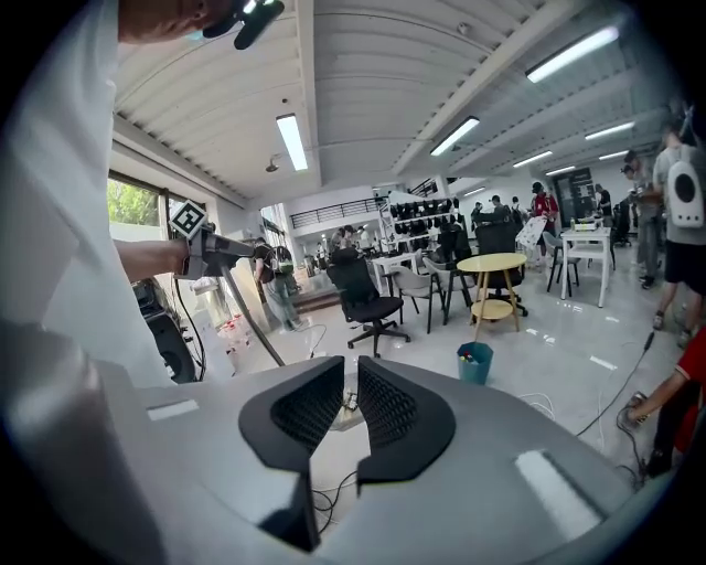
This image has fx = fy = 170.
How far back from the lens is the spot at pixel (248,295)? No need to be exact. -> 2.6 m
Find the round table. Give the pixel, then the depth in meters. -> (492,280), 1.4 m
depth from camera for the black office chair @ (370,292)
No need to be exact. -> 2.0 m
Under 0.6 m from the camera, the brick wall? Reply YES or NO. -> no brick wall visible
